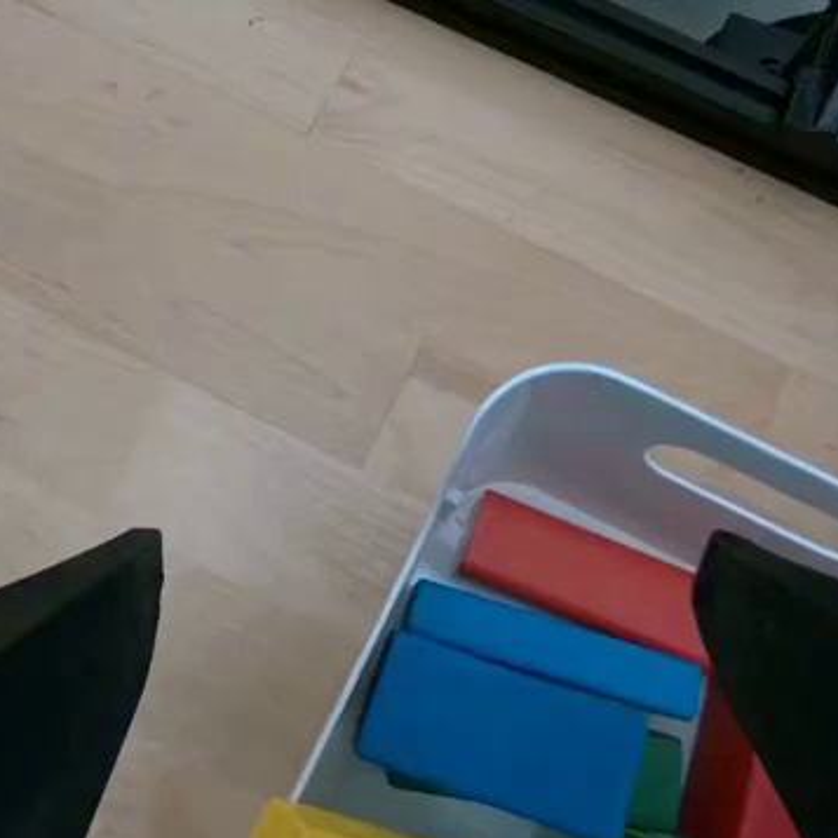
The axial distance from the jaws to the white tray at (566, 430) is three inches.
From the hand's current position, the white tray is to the right.
